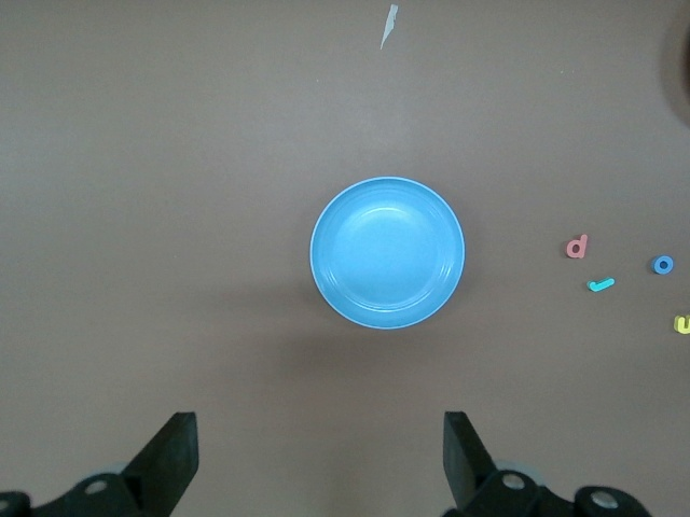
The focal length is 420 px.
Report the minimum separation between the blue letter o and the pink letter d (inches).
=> 4
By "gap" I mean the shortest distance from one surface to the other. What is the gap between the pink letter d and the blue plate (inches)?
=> 6
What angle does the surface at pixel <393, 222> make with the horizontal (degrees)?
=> 1
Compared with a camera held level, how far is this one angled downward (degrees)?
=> 82
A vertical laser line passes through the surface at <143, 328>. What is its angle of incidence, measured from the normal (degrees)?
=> 0
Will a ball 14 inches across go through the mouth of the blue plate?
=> no
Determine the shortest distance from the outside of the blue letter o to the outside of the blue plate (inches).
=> 10
